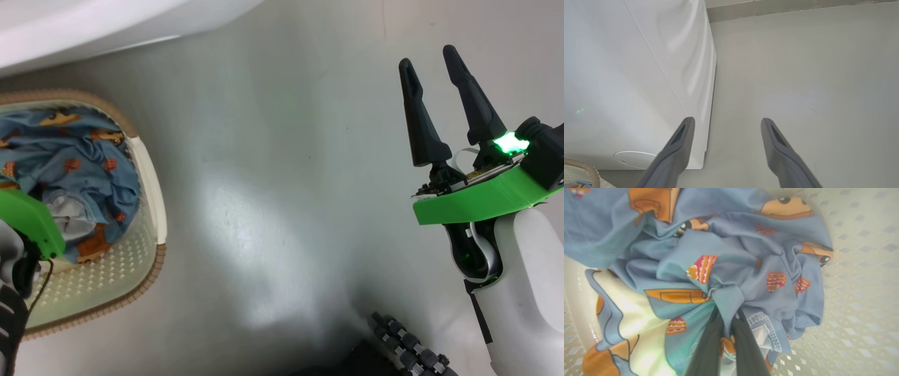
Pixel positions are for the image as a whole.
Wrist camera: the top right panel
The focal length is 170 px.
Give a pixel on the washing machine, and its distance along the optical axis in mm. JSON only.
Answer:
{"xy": [606, 58], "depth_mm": 131}

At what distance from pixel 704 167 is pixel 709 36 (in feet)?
1.243

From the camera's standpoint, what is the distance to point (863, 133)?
38.2cm

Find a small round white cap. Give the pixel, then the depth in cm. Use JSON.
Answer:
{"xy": [635, 159], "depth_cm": 29.8}

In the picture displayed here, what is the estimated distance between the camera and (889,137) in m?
0.367

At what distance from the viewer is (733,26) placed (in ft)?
2.691

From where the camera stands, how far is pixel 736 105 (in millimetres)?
489

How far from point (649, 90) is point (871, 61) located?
2.113 feet

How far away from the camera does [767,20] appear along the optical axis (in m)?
0.815

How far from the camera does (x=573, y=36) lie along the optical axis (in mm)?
114

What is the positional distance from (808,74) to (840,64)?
0.370 ft

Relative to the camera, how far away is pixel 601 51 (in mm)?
126

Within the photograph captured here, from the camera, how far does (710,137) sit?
0.426 meters

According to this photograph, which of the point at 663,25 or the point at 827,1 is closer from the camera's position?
the point at 663,25

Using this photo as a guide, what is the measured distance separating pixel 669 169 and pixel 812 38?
729 mm

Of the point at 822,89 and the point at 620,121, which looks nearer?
the point at 620,121

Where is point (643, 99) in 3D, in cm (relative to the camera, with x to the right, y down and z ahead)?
(-9.2, 0.6, 17.2)

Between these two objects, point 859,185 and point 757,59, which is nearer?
point 859,185

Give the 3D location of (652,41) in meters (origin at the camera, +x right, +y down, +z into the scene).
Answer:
(-0.092, -0.060, 0.190)
